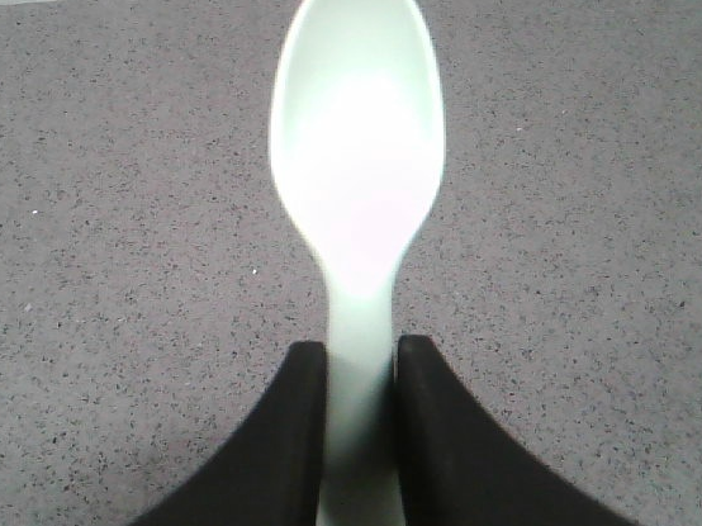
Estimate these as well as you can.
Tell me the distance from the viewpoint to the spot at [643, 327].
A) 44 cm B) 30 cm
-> A
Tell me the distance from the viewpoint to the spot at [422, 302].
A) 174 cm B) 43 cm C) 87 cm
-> B
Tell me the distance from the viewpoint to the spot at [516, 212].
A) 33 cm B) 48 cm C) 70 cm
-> B
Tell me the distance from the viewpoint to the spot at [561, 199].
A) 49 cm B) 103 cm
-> A
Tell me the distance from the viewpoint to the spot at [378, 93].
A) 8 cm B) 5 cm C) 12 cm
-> C
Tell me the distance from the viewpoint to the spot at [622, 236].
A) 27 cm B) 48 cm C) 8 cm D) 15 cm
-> B
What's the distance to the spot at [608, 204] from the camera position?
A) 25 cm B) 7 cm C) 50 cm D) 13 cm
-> C
